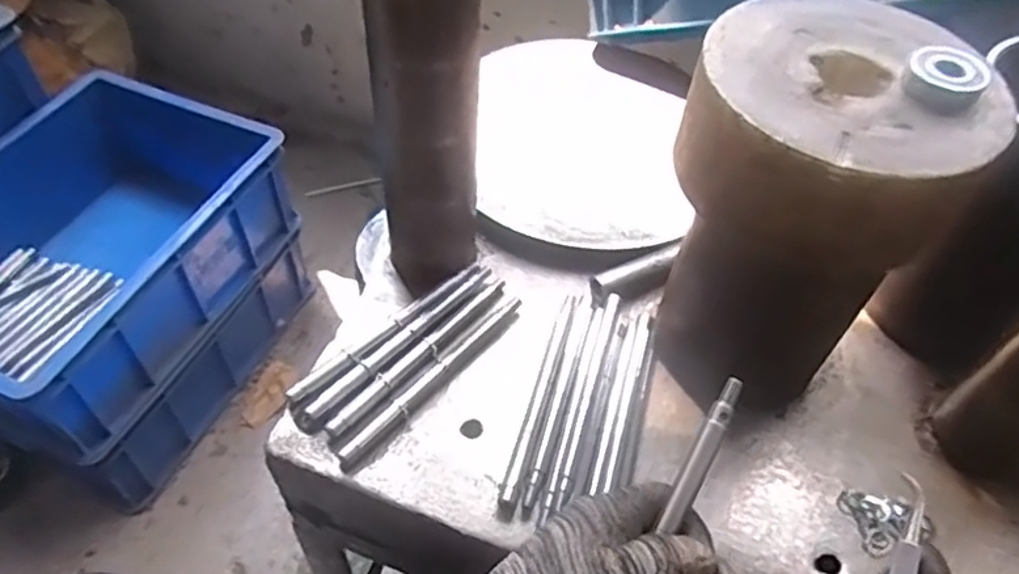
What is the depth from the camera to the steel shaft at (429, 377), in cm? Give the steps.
Opposite edges: (339, 465), (520, 301)
Real span across the line of sight ≈ 16.3 cm
Apparent span = √((520 − 339)² + (465 − 301)²) = 244 px
Focal length ≈ 730 px
Distance = focal length × real span / apparent span = 730 × 16.3 / 244 = 48.8 cm
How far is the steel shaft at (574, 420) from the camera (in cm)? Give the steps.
Opposite edges: (613, 294), (549, 516)
Real span across the line of sight ≈ 14.8 cm
Apparent span = √((613 − 549)² + (516 − 294)²) = 231 px
Distance = focal length × real span / apparent span = 730 × 14.8 / 231 = 46.8 cm
